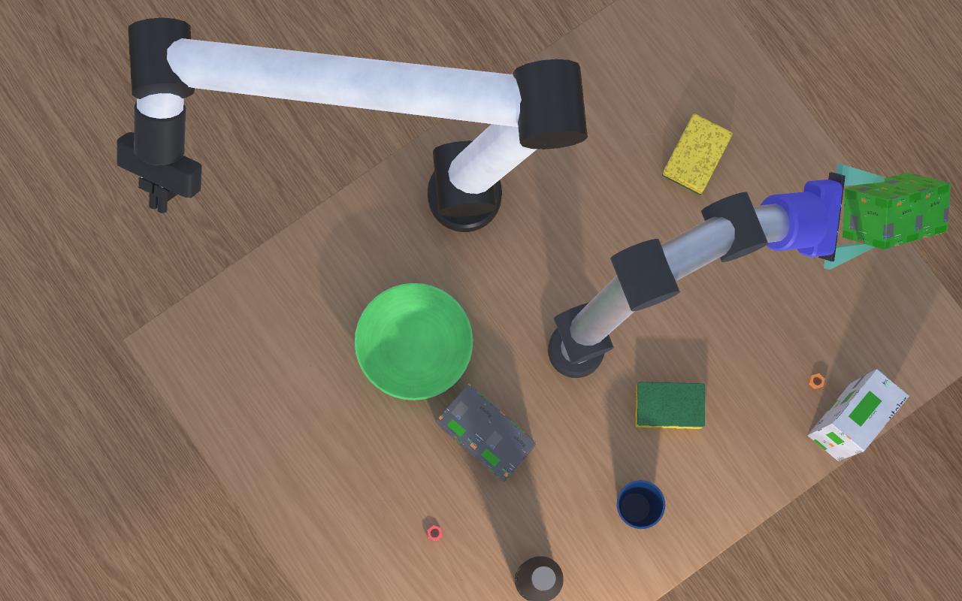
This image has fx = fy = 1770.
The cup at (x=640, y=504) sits 2.46m from the camera.
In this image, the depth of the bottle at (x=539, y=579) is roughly 2.22m.
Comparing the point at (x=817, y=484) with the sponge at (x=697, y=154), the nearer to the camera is the sponge at (x=697, y=154).
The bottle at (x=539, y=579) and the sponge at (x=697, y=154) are 0.68m apart.
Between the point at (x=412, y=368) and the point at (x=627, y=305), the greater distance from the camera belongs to the point at (x=412, y=368).
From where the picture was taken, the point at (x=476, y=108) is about 2.10m away.
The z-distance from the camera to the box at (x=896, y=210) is 2.22m.
